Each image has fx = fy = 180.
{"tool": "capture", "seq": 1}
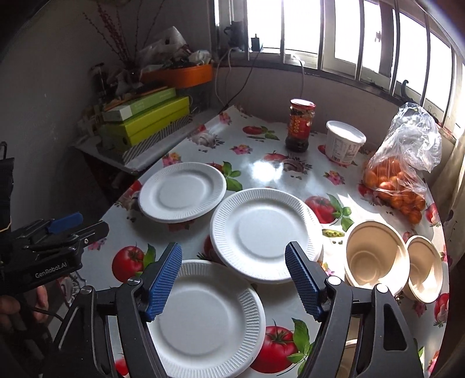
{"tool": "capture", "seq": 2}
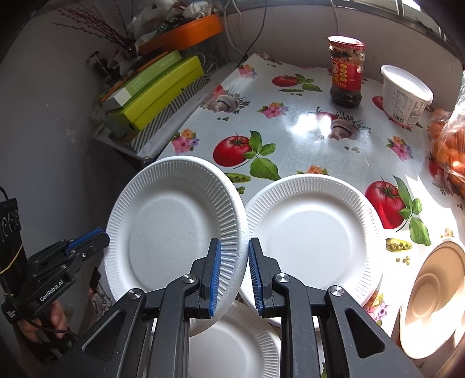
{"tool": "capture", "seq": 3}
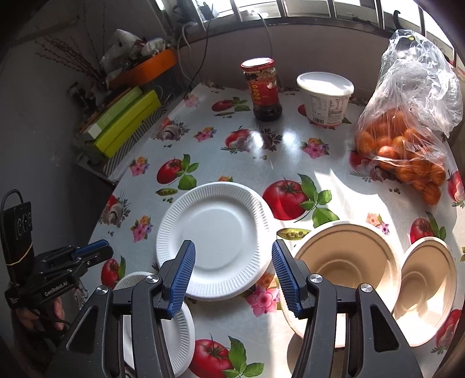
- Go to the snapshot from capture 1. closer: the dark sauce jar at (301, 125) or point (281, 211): Point (281, 211).
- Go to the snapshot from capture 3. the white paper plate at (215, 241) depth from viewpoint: 24.5 cm.
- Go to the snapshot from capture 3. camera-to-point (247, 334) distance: 17.0 cm.
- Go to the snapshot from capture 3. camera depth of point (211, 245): 24.4 cm.
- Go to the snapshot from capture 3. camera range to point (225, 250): 23.6 cm.
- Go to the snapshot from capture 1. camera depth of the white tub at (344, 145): 37.1 cm.
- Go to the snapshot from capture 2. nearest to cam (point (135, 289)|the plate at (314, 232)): Point (135, 289).
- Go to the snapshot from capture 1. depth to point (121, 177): 81.2 cm.
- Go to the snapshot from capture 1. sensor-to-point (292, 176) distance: 37.7 cm.
